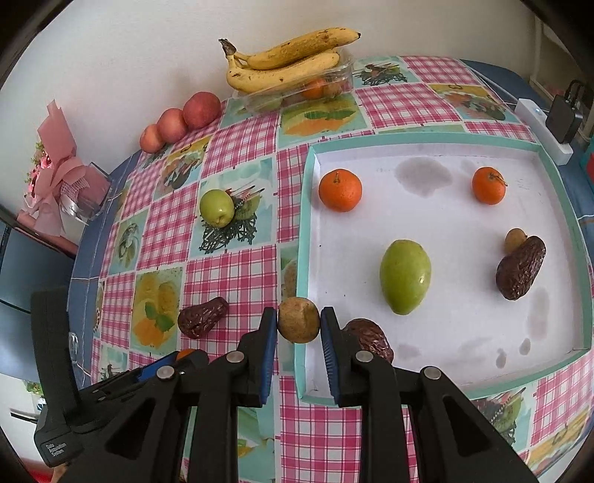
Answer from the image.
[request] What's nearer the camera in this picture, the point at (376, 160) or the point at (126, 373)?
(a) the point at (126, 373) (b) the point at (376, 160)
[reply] a
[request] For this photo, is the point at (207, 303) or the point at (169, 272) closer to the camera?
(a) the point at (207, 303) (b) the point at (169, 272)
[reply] a
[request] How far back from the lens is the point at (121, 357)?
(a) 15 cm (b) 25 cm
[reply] b
